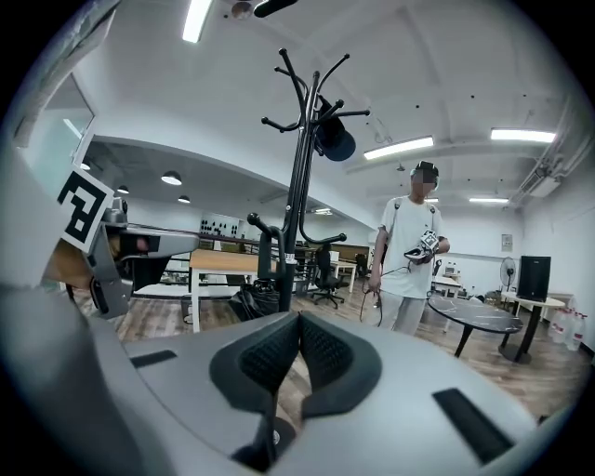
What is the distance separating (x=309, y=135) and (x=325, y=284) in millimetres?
2430

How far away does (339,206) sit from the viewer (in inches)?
156.48

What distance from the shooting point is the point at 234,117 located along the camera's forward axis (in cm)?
193.2

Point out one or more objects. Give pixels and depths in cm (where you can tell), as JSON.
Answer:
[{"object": "rack", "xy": [299, 178], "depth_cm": 34.9}, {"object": "umbrella", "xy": [253, 300]}]

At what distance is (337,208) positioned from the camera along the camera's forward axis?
12.759ft

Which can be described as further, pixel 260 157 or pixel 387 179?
pixel 387 179

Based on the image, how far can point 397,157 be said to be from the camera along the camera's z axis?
2.656 m

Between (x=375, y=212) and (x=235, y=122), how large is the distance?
556.5 cm

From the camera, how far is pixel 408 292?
30.22 inches

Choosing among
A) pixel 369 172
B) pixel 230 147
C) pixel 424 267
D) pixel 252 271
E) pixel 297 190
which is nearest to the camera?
pixel 297 190

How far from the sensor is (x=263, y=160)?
252.5 cm

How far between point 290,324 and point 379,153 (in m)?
3.011

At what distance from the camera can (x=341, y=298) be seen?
2.732 metres

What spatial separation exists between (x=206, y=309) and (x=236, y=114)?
3.237m

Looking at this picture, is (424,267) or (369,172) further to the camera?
(369,172)

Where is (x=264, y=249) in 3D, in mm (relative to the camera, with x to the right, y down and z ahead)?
(-71, 21, 287)

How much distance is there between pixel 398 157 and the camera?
104.37 inches

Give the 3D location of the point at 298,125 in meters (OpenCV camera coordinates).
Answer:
(0.001, -0.356, 0.371)
